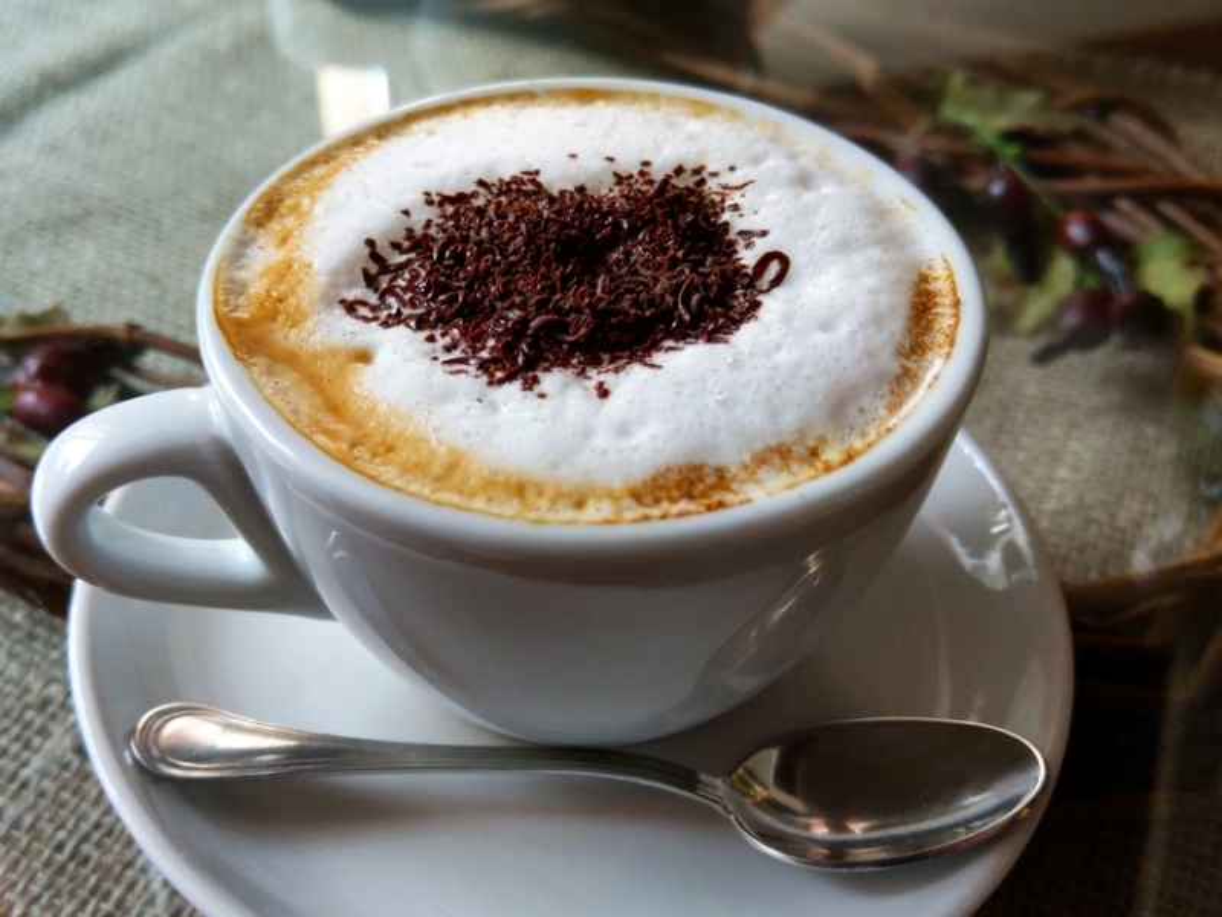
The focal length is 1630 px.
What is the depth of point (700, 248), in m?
0.228
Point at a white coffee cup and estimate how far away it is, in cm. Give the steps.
Pixel: (507, 576)
Edge pixels: (42, 531), (897, 538)
Apparent span = √((897 - 42)² + (538 - 531)²) = 855 px
Actual span ≈ 10.5 cm
Distance from the camera = focal length · actual span / apparent span = 1630 · 10.5 / 855 = 20.0 cm
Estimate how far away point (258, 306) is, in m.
0.215
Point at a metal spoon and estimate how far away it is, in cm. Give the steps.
Pixel: (766, 795)
Edge pixels: (132, 742), (1033, 795)
Apparent span = √((1033 - 132)² + (795 - 742)²) = 903 px
Actual span ≈ 12.1 cm
Distance from the camera = focal length · actual span / apparent span = 1630 · 12.1 / 903 = 21.8 cm
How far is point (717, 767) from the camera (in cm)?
22.6
